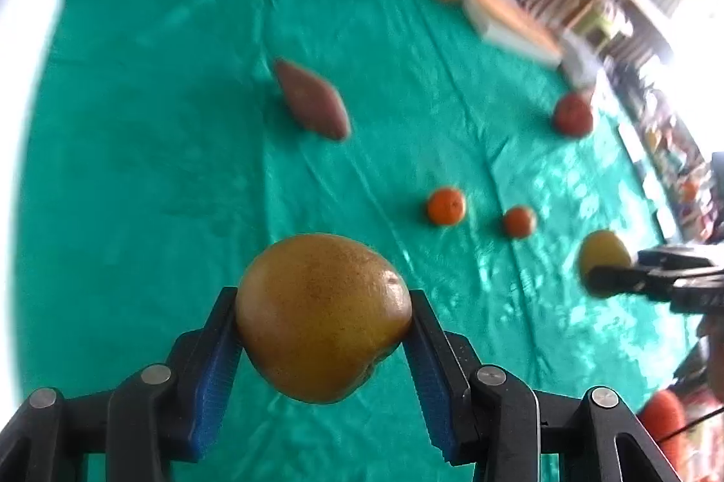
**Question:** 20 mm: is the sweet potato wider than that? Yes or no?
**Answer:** Yes.

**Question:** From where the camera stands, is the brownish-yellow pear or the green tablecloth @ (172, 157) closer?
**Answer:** The brownish-yellow pear.

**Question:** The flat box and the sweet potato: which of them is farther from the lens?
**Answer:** The flat box.

